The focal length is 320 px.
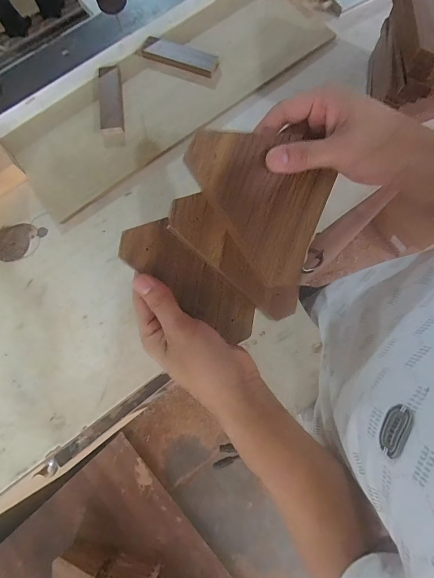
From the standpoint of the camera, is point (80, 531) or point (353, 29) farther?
point (80, 531)

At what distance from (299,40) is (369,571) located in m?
0.65

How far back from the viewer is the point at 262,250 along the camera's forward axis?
0.892ft

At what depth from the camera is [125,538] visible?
1089 millimetres

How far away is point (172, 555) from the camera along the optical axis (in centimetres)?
107.8

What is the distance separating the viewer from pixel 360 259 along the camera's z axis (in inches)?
56.83

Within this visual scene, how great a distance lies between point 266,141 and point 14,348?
38.4 cm

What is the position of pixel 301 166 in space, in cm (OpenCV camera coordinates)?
(7.0, -10.1, 26.1)

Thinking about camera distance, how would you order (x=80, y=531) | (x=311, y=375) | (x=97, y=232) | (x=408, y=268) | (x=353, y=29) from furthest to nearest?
(x=80, y=531) → (x=353, y=29) → (x=97, y=232) → (x=311, y=375) → (x=408, y=268)

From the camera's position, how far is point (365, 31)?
495 mm

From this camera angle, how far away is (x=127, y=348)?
40.3 cm

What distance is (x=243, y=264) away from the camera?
278 mm

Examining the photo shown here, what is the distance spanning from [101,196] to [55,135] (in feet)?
0.37

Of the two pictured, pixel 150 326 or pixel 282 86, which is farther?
pixel 282 86

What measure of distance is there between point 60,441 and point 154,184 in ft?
1.15

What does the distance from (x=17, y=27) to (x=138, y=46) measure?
56.7 cm

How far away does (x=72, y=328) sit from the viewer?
1.346ft

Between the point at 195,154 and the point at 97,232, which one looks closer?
the point at 195,154

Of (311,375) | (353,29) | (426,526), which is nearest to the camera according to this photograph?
(426,526)

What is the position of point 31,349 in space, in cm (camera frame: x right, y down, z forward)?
(-23.5, 7.7, 40.5)

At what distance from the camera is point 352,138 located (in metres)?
0.25

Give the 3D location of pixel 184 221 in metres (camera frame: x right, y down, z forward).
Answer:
(-0.027, -0.057, 0.266)

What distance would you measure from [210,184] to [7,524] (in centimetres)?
142.6
